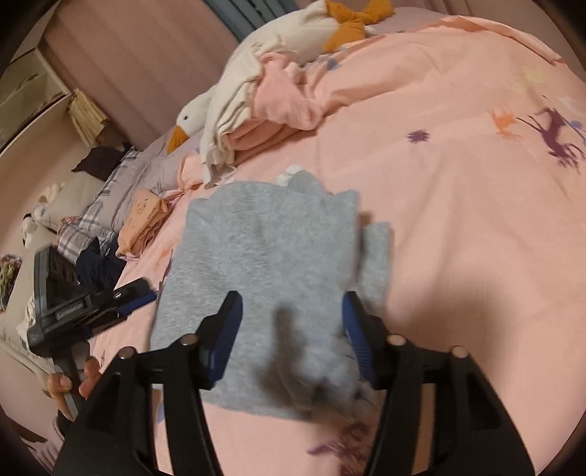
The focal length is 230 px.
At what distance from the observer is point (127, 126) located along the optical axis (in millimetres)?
1099

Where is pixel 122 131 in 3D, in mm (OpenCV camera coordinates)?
(-1223, -771, 1111)

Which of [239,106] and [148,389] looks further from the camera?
[239,106]

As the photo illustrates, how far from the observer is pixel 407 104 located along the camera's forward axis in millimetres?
251

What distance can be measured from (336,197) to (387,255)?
6.2cm

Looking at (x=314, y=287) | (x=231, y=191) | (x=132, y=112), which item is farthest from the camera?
(x=132, y=112)

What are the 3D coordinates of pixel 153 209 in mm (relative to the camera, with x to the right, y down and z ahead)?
(-351, -74, 480)

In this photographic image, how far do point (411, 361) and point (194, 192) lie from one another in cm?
53.8

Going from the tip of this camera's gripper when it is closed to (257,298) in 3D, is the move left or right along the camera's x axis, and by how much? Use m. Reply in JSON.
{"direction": "left", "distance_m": 0.029}

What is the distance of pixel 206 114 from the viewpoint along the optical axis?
0.686m

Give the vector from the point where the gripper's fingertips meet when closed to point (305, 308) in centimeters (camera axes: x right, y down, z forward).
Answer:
(0.6, 1.0, 1.6)

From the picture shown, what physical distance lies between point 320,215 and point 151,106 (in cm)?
150.5

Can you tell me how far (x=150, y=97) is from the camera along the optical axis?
3.214 feet

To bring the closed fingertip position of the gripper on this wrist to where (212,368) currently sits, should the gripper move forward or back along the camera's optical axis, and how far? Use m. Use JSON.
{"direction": "back", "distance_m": 0.062}

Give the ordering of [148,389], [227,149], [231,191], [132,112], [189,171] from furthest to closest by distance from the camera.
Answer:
[132,112] > [189,171] > [227,149] > [231,191] > [148,389]

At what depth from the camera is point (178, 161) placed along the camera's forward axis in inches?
21.31

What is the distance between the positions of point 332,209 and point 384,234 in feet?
0.147

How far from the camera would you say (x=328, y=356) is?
0.114 meters

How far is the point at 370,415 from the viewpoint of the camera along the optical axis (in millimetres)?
101

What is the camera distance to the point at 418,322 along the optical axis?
12.2cm

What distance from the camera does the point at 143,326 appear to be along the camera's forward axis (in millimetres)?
311

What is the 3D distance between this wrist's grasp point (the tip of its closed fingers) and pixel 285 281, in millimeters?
36

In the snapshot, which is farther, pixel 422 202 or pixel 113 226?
pixel 113 226

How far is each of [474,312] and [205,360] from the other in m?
0.150

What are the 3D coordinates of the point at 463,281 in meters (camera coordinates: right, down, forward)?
(0.113, 0.028, 0.117)

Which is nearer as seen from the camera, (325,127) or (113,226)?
(325,127)

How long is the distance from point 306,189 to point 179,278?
0.512 ft
